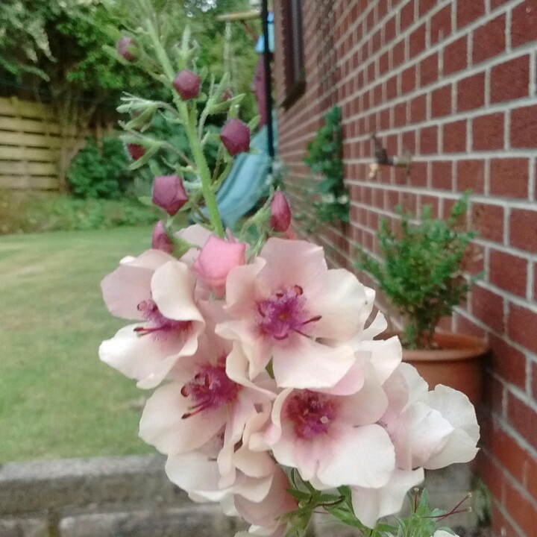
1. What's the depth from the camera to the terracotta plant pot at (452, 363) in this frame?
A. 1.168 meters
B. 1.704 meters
B
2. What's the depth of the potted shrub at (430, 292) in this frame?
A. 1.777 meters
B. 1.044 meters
A
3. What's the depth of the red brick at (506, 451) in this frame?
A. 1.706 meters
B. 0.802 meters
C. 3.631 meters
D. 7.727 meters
A
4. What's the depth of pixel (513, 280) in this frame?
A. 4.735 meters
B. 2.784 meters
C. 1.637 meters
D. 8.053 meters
C
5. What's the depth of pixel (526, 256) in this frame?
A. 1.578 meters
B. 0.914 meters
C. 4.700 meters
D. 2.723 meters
A
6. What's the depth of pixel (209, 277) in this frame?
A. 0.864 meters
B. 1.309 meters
A
